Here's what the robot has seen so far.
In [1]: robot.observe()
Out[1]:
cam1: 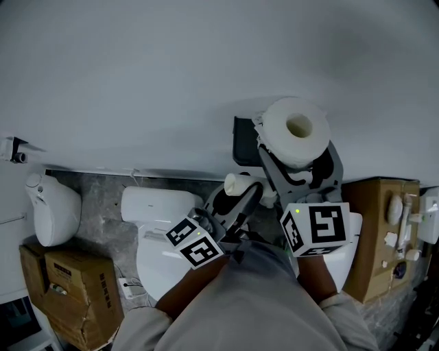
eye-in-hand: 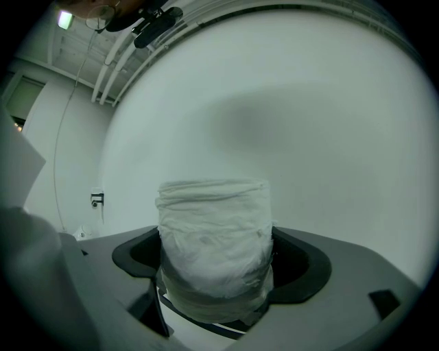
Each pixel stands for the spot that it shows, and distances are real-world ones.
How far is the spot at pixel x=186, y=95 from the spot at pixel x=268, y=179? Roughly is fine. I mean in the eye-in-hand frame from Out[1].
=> Approx. 31 cm.
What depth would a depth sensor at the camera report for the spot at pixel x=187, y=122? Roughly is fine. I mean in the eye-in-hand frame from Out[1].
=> Approx. 22 cm.
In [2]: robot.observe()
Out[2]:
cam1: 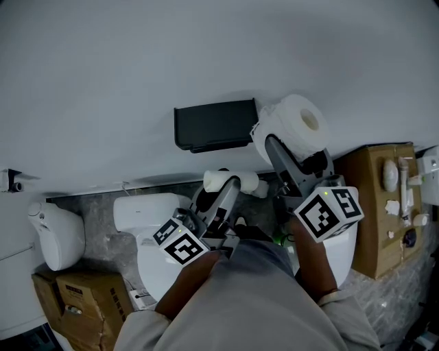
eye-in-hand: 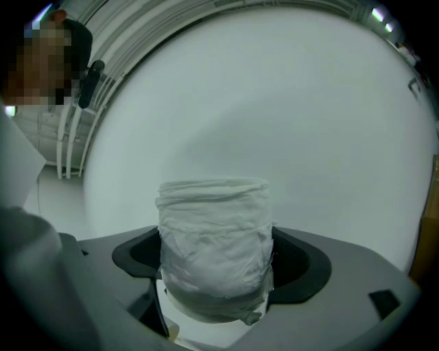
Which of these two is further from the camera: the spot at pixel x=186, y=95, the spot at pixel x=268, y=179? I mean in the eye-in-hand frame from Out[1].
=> The spot at pixel x=186, y=95.
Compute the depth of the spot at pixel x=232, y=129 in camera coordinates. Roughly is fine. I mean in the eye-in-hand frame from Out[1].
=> Approx. 17 cm.
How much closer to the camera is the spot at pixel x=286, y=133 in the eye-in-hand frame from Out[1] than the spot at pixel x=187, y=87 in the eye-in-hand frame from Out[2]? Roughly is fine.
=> 12 cm.
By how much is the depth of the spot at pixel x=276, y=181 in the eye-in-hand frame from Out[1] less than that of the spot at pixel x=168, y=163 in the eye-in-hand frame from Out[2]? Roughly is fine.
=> 12 cm.
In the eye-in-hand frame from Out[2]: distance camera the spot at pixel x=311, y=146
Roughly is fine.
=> Approx. 15 cm.
